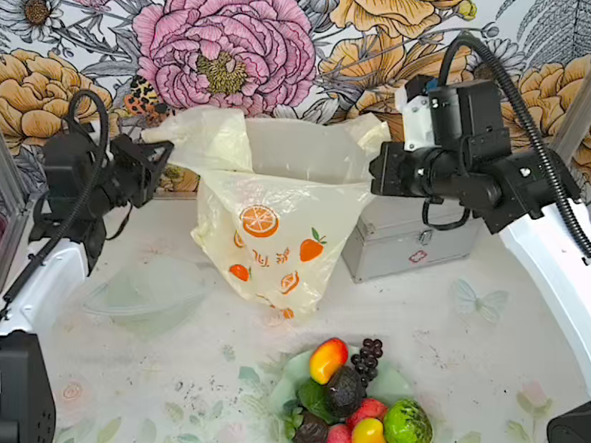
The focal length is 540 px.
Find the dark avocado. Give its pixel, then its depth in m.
(347, 388), 0.830 m
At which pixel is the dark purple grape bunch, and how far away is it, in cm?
(365, 362), 90.3 cm
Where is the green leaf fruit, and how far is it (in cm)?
(313, 396), 86.4 cm
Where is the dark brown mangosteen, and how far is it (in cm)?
(311, 435), 80.8 cm
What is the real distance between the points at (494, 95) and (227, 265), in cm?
49.7
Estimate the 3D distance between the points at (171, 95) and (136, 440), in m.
0.651
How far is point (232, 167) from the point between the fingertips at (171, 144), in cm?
10.5
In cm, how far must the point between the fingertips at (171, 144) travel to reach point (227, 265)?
21.5
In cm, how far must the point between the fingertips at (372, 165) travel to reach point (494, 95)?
24.0
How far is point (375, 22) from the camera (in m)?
0.982
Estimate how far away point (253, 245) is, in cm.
82.8
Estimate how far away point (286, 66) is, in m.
1.047
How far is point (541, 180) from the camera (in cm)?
50.2
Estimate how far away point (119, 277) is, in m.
1.087
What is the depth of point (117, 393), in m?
0.935
